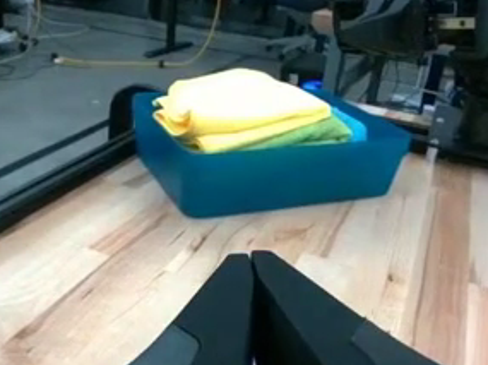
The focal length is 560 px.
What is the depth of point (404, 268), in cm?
46.2
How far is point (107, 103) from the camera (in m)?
3.386
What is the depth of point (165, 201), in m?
0.536
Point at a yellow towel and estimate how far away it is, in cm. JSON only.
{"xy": [218, 105], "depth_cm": 51.2}
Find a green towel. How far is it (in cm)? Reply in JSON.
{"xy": [329, 131], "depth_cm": 52.8}
